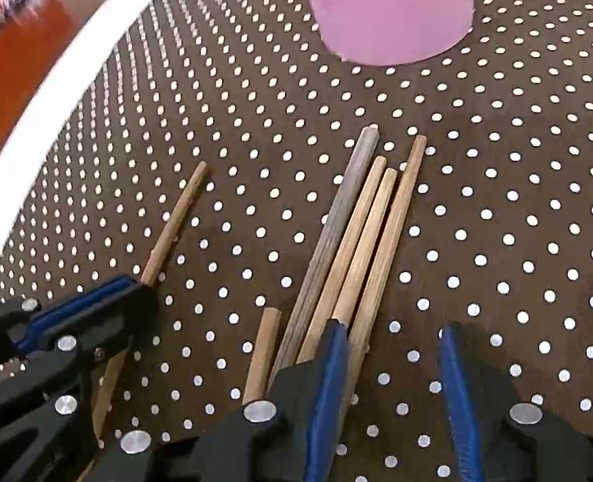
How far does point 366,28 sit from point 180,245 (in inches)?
4.65

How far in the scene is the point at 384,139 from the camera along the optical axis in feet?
0.539

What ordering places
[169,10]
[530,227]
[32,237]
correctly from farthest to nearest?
1. [169,10]
2. [32,237]
3. [530,227]

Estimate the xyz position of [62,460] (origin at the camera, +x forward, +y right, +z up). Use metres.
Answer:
(0.084, -0.062, -0.053)

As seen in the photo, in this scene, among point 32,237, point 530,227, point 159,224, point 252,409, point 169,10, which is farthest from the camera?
point 169,10

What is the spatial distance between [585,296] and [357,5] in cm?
13.8

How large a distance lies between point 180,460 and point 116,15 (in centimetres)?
35.9

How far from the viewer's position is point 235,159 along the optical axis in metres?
0.185

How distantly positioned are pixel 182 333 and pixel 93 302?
37 mm

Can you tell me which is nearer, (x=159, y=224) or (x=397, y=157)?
(x=397, y=157)

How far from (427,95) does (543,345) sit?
0.368 feet

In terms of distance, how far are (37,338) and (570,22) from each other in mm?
274

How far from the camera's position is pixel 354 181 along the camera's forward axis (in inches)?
6.21

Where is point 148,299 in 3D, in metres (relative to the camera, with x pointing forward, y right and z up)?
(0.161, -0.060, -0.023)

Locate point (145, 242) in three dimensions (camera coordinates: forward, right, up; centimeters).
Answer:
(18.4, -6.9, 0.0)

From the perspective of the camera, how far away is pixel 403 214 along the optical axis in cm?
14.7

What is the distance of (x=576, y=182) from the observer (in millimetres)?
131

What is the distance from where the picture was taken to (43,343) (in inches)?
5.01

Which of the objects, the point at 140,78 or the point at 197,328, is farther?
the point at 140,78

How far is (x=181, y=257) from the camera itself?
0.567ft

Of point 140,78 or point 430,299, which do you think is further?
point 140,78

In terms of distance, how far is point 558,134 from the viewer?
0.461 ft

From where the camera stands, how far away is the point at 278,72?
20.4 cm
